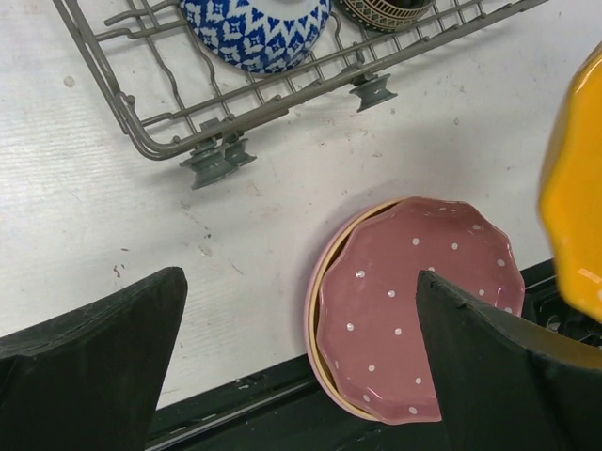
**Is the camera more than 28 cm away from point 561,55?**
yes

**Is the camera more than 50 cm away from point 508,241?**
no

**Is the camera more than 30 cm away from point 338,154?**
yes

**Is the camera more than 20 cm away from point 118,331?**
no

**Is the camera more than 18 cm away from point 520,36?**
yes

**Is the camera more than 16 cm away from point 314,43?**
yes

